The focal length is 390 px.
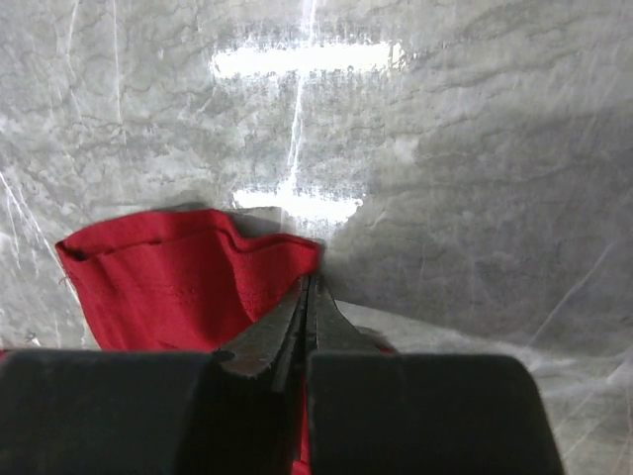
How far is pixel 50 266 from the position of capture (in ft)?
0.75

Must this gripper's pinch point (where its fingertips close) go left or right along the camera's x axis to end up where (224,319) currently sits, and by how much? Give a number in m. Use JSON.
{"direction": "left", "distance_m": 0.041}

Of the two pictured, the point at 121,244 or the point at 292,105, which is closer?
the point at 292,105

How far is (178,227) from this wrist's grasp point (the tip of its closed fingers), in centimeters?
6.1

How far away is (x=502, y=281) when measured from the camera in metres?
0.12

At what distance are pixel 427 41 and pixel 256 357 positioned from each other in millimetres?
87

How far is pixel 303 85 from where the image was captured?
11.8cm

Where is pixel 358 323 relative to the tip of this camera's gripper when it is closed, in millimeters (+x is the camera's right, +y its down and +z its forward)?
(19, 16, 2)

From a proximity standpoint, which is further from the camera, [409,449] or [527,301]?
[527,301]

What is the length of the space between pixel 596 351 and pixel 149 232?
17.4cm

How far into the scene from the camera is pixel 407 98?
0.352 ft

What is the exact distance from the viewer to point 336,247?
140 mm

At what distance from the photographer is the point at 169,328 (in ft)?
0.64

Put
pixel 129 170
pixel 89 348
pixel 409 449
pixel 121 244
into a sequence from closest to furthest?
pixel 409 449 < pixel 129 170 < pixel 121 244 < pixel 89 348

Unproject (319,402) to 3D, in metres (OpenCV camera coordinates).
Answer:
(0.000, 0.014, 0.031)

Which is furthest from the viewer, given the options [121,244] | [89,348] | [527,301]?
[89,348]

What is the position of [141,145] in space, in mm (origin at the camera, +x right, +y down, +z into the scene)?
(-74, -36, 156)

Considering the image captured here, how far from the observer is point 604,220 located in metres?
0.10

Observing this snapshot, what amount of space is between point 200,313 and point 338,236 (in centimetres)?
8.2

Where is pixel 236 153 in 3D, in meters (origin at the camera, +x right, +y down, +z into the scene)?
(-0.031, -0.029, 0.139)

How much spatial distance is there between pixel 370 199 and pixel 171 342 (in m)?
0.14

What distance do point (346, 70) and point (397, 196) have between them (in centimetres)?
4.0

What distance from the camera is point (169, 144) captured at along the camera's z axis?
150 mm

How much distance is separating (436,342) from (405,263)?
34 millimetres

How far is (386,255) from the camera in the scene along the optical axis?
5.24 inches

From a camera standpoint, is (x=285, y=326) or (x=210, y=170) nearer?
(x=285, y=326)

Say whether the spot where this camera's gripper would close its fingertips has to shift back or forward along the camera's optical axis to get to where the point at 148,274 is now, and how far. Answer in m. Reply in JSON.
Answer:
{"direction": "forward", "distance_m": 0.033}
